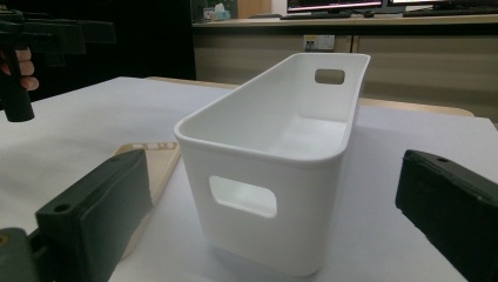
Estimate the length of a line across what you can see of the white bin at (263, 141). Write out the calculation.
True size ≈ 9.3 cm
Edge pixels: (176, 129), (338, 167)
Size in pixels = sqrt((338 - 176)^2 + (167 - 129)^2) = 166 px
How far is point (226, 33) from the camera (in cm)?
134.3
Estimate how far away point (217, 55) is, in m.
1.766
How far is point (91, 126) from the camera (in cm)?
41.3
